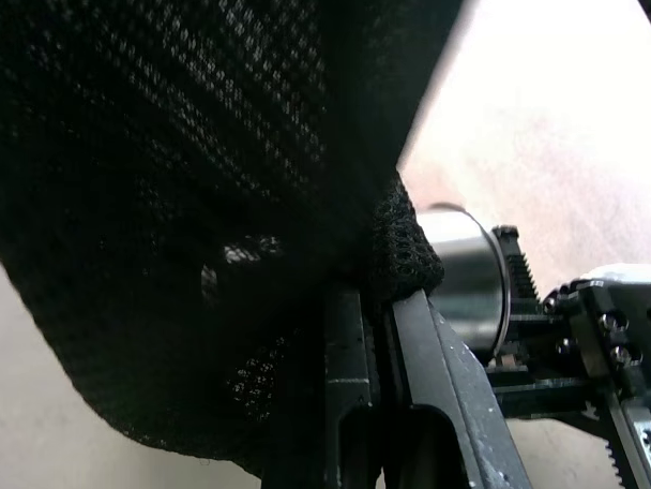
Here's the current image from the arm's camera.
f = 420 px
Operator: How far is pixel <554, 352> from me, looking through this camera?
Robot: 152 millimetres
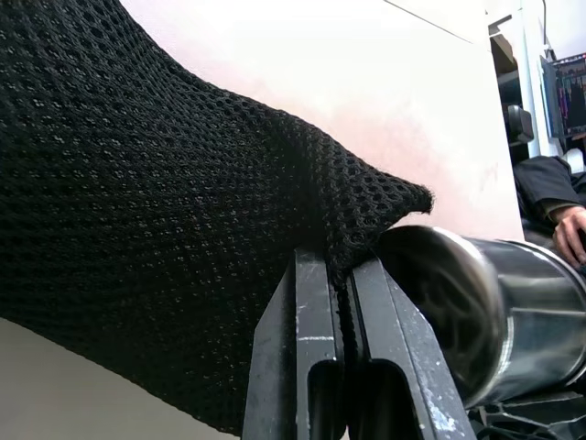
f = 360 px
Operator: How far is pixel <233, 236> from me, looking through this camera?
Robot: 97 millimetres
